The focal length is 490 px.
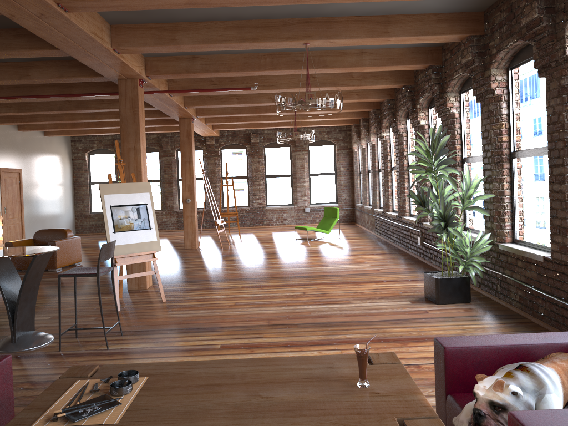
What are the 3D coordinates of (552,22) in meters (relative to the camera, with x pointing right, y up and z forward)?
(2.34, 1.46, 4.28)

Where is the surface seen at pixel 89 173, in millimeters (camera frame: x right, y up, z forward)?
(-6549, 569, 16505)

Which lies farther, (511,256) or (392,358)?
(511,256)

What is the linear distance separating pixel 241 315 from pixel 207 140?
1122 cm

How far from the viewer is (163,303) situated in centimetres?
632

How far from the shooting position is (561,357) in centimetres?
233

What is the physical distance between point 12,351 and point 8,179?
9.20 metres

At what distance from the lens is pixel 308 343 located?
4.52 meters

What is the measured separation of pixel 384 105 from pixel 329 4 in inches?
207

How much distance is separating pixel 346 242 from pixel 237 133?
6.41 m

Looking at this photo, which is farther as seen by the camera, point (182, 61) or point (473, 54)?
point (182, 61)

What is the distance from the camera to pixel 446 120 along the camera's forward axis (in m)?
7.25

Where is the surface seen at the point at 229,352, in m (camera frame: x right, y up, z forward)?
(-0.48, -1.44, 4.37)

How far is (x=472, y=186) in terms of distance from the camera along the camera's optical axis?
17.9 ft

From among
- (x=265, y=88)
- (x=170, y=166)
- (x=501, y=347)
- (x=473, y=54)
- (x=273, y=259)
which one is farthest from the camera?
(x=170, y=166)

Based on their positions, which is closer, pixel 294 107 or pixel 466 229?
pixel 294 107

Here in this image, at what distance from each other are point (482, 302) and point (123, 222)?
449 centimetres

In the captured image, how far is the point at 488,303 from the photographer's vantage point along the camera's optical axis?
5.69m

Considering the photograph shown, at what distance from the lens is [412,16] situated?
5717mm

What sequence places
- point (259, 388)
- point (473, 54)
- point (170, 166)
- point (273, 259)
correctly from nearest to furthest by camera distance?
point (259, 388) < point (473, 54) < point (273, 259) < point (170, 166)

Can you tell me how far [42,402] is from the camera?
7.23 ft

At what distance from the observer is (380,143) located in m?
12.8

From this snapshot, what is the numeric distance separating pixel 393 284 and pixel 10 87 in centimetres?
723
